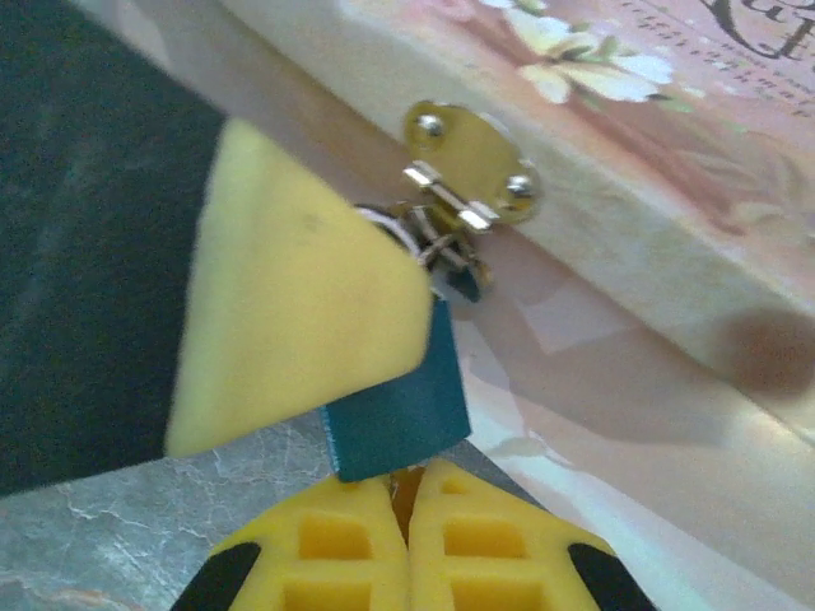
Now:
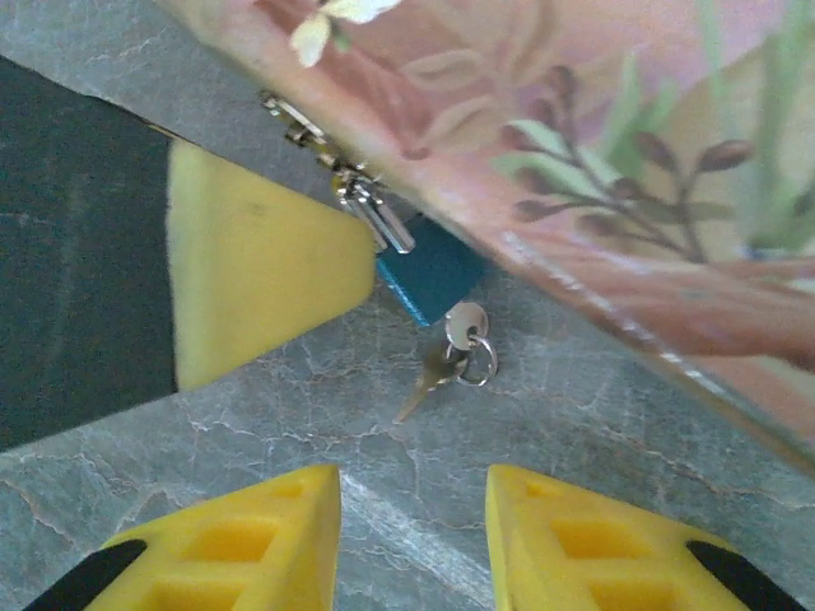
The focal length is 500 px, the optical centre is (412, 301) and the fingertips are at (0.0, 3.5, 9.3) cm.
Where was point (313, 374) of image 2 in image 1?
[220, 477]
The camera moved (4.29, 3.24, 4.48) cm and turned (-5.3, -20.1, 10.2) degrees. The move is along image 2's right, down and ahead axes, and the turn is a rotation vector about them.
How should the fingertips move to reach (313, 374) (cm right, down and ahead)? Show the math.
Same point in image 1: (220, 477)
Lens distortion: small
Corrected for the turn = (220, 477) rotated by (5.3, 20.1, -10.2) degrees = (433, 432)
Disparity in x = 433 - 313 = 120 px
Pixels from centre = 433 - 412 = 21 px
Depth = (focal length * move right - pixels from centre * move ahead) / disparity = (500 * 4.29 - 21 * 4.48) / 120 = (2145 - 94.08) / 120 = 2050.92 / 120 = 17.1 cm
Right of the camera = (x - centre x) * depth / focal length = (313 - 412) * 17.1 / 500 = -3.4 cm
Down from the camera = (y - centre y) * depth / focal length = (374 - 301) * 17.1 / 500 = 2.5 cm
From the fingertips = (right, down, depth) - fingertips = (-3.4, 2.5, 17.1) - (0.0, 3.5, 9.3) = (-3.4, -1.0, 7.8) cm
Between the fingers? no
